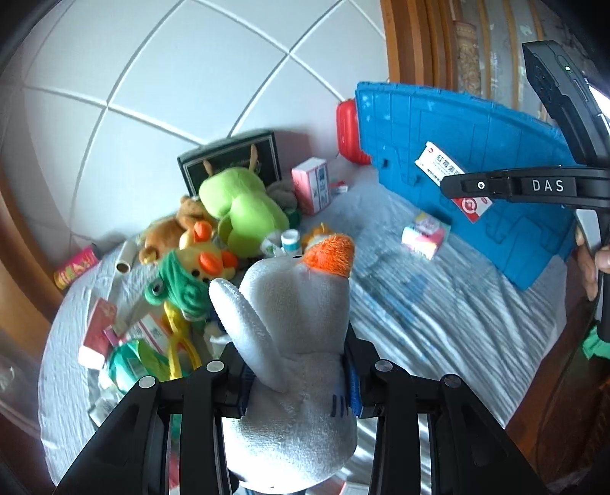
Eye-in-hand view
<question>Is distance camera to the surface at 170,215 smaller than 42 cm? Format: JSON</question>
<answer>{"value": false}</answer>
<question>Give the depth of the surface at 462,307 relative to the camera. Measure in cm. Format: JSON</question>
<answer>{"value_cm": 31.6}</answer>
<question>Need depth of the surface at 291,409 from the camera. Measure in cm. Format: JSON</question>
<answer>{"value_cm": 7.0}</answer>
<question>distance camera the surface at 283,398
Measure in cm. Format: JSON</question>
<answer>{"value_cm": 7.3}</answer>
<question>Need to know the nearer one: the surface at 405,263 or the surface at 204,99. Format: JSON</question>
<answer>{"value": "surface at 405,263"}</answer>
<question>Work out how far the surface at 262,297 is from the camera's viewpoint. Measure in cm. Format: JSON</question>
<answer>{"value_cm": 9.1}</answer>
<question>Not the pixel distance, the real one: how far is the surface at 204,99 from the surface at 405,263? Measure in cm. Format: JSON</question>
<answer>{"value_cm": 70.2}</answer>
